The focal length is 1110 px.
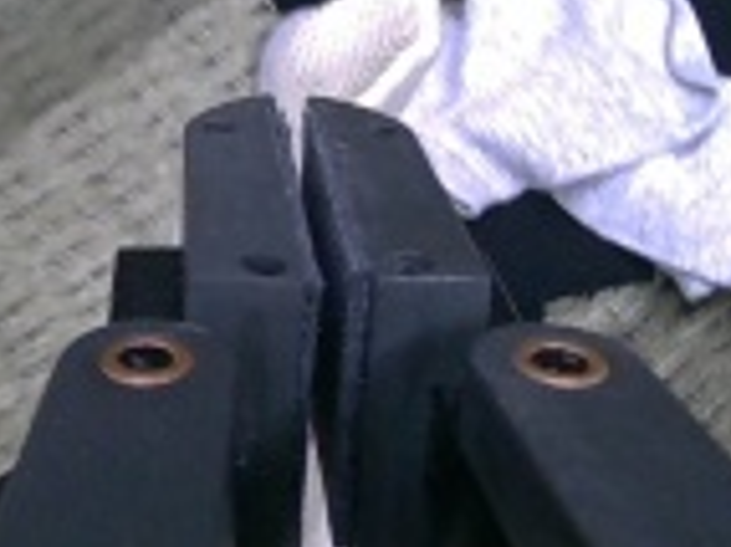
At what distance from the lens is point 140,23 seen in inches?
14.19

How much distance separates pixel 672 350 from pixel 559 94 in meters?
0.09

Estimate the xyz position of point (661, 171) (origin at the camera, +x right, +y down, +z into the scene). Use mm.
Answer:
(87, -31, 344)

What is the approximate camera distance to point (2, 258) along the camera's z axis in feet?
1.12

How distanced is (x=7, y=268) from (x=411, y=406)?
0.911 ft

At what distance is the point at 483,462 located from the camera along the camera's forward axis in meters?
0.08

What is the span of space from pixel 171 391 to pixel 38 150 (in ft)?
0.97

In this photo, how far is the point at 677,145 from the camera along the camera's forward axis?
13.59 inches

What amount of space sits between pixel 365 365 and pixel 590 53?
0.29m

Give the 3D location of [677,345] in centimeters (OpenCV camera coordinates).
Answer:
(9.5, 2.1, 36.3)

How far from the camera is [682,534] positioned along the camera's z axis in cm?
6.5

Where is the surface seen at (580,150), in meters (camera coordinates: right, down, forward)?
(0.062, -0.037, 0.340)

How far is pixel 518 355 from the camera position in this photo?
0.08 meters

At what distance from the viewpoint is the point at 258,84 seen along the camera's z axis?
0.36 m

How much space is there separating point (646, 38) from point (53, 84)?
193mm

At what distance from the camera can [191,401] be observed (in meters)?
0.07

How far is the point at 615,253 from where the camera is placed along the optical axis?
35.7 cm
